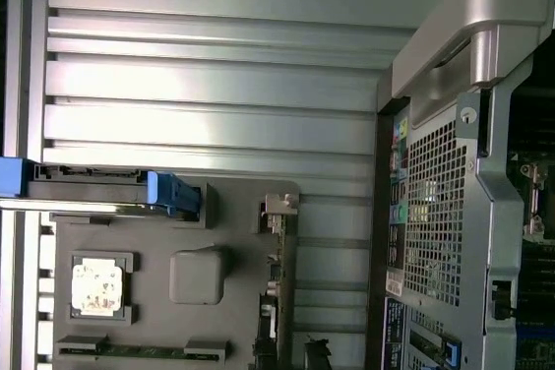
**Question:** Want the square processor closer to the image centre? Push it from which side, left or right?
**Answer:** Left

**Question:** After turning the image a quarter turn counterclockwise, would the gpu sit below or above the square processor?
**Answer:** Above

